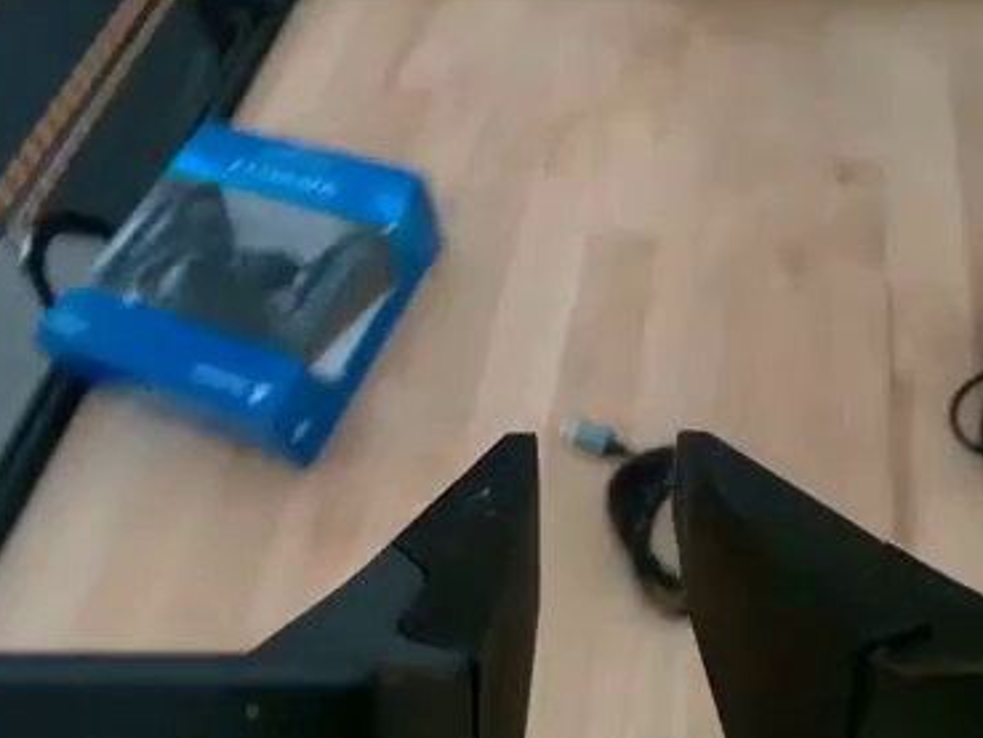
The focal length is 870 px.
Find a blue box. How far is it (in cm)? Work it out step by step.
Position in the image: (265, 262)
Edge pixels: (136, 208), (376, 351)
Size in pixels = √((376 − 136)² + (351 − 208)²) = 279 px
Actual size ≈ 17.8 cm
Distance = focal length × actual size / size in pixels = 870 × 17.8 / 279 = 55.5 cm
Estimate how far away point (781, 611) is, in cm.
6.9
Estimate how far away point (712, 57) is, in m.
0.66
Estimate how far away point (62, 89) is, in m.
2.17
